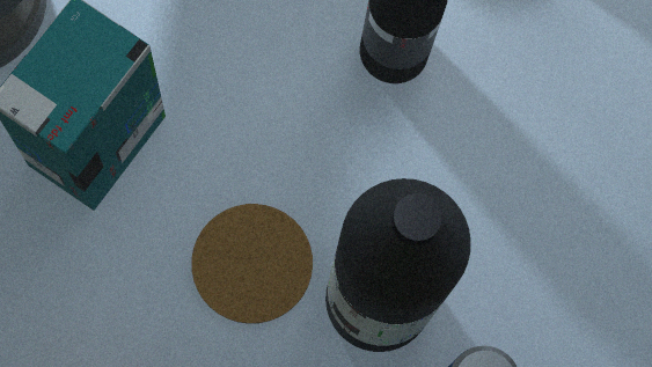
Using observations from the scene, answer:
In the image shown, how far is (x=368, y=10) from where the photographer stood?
3.767 ft

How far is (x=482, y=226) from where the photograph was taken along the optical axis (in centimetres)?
122.2

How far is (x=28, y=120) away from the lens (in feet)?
3.401

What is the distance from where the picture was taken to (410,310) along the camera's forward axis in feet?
3.227

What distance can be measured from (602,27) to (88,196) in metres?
0.466

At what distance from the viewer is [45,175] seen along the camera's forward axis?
1.201m

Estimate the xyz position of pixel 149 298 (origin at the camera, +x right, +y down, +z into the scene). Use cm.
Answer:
(-14.3, 9.3, 119.6)

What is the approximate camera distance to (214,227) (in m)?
1.208

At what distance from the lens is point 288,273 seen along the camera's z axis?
120.1cm

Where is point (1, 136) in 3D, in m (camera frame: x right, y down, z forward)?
(-0.268, -0.040, 1.223)

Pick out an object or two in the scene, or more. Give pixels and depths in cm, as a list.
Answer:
- box (81,102): 104.2 cm
- coaster (251,263): 120.2 cm

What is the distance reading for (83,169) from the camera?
1.103 meters
